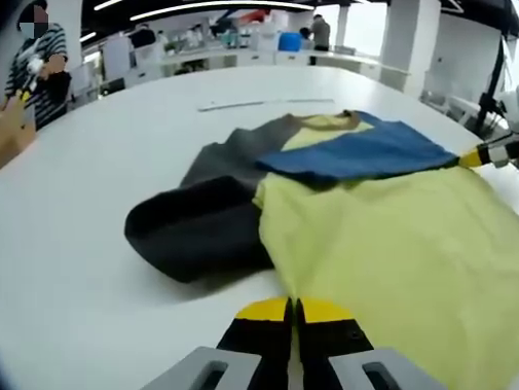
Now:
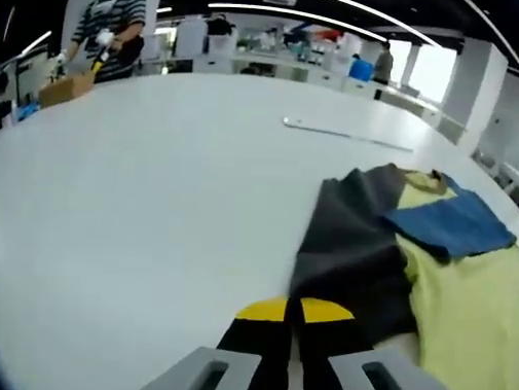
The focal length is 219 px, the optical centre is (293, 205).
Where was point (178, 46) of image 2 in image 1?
[106, 69]
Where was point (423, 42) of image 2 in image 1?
[351, 2]
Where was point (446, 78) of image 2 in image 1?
[380, 31]
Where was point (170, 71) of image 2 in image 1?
[105, 95]
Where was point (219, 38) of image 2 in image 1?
[144, 49]
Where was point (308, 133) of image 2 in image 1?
[221, 111]
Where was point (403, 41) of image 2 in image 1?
[331, 5]
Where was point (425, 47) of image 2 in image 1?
[354, 6]
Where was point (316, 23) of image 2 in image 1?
[239, 8]
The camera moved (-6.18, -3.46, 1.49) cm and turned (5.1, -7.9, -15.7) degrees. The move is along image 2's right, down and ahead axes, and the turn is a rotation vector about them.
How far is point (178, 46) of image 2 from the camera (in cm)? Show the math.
In image 1: (106, 69)
Lens distortion: too large to triangulate
Estimated depth ~ 153.5 cm
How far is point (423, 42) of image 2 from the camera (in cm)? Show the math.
In image 1: (351, 2)
Lens distortion: too large to triangulate
Estimated depth ~ 353.7 cm
